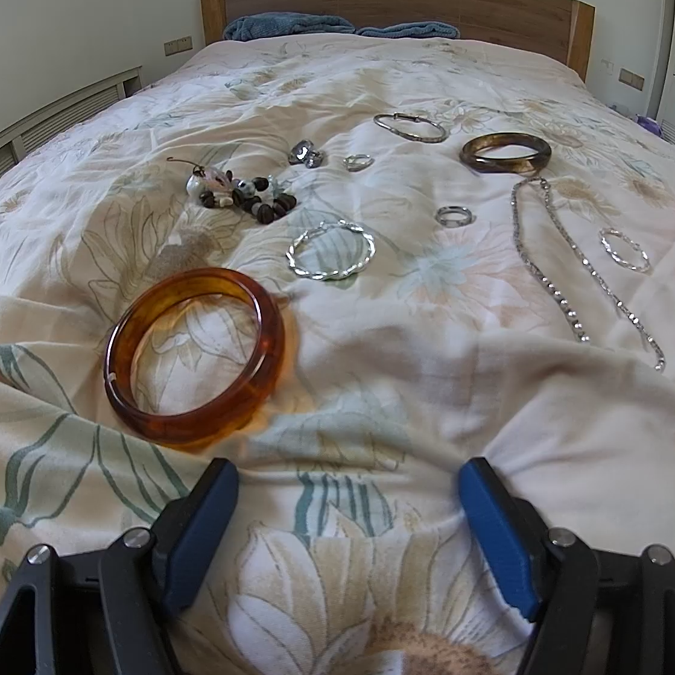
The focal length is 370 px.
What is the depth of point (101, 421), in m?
0.11
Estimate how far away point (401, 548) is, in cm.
9.0
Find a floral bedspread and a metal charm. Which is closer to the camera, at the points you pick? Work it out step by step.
Floral bedspread: at (349, 613), depth ≈ 7.7 cm
Metal charm: at (326, 226), depth ≈ 17.5 cm
Compare the depths: 7.7 < 17.5
Closer: floral bedspread
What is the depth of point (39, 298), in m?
0.12
